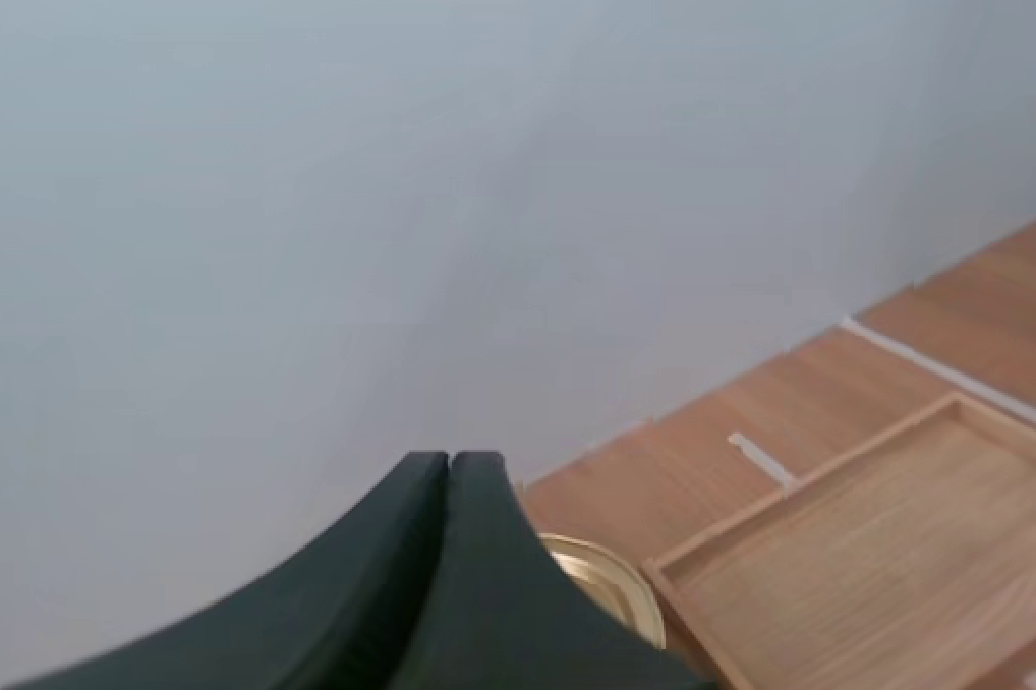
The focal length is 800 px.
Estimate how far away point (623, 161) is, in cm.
55.6
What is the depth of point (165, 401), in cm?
48.5
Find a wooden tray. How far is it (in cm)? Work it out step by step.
Location: (870, 605)
Edges: (850, 452), (1004, 687)
Size in pixels = √((1004 − 850)² + (687 − 452)²) = 281 px
True size ≈ 16.4 cm
Distance = focal length × true size ÷ size in pixels = 800 × 16.4 ÷ 281 = 46.7 cm
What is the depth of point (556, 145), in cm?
53.0
